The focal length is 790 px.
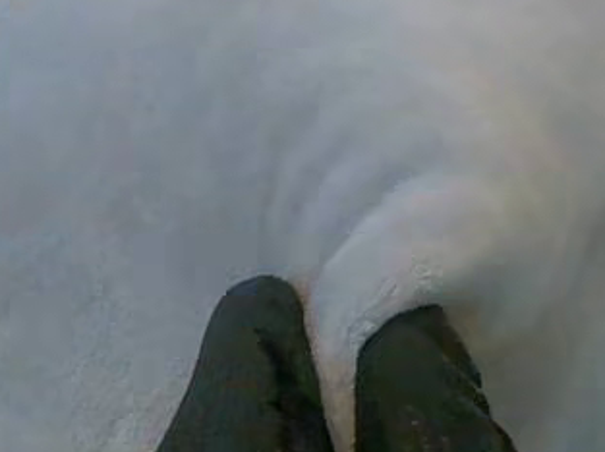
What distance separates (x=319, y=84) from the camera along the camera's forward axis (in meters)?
0.124

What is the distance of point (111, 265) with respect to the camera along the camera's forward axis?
127 mm

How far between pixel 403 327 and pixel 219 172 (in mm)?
59

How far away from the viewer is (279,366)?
0.074 metres

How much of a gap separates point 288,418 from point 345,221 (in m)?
0.032

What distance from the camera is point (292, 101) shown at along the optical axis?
0.126m

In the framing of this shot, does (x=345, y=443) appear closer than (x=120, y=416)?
Yes

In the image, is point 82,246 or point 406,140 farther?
point 82,246

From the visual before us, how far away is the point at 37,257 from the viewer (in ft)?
0.430

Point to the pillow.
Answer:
(217, 111)

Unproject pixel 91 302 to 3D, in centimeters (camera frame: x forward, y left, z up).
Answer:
(12.3, 3.4, -1.2)

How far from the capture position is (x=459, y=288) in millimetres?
84

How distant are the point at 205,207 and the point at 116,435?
40mm

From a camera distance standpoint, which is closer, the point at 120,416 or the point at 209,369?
the point at 209,369

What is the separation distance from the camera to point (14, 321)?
122 mm

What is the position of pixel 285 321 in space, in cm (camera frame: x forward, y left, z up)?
(8.0, 0.2, -1.0)

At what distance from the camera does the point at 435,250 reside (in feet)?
0.280
